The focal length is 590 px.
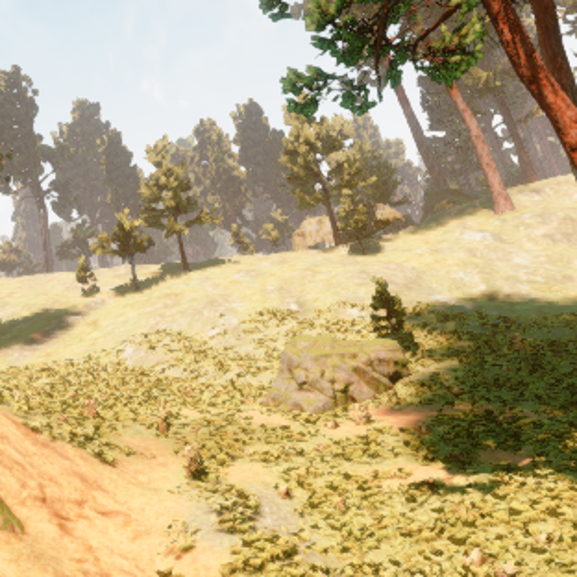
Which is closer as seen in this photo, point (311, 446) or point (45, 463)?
point (45, 463)

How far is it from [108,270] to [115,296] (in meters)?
14.5

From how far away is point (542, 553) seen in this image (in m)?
14.0

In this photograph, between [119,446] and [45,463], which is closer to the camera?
[45,463]

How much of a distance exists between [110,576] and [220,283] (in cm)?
3498

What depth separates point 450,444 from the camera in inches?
791

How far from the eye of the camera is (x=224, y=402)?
2699 cm

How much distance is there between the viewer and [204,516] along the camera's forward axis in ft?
49.5

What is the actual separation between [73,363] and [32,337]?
7085 mm

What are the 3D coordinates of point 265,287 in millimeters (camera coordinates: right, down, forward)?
(-1990, -326, 44349)

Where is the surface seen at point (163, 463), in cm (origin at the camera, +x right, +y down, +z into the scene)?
(-381, 497, 1816)

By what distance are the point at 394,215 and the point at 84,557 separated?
179 ft

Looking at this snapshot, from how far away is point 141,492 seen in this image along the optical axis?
16097mm

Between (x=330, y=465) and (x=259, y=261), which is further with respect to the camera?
(x=259, y=261)

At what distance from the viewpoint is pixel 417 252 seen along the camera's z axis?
52631 mm

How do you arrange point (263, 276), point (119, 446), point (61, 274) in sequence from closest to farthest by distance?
point (119, 446) → point (263, 276) → point (61, 274)

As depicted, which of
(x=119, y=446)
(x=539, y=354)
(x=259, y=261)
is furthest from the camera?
(x=259, y=261)

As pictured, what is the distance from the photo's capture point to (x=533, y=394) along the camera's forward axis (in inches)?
965

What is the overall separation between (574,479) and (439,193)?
61.4 meters

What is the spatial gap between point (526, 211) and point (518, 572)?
4936cm

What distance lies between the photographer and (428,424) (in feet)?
71.8

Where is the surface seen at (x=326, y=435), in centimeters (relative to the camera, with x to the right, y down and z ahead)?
(101, 468, 2157)

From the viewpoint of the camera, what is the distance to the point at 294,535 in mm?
14959
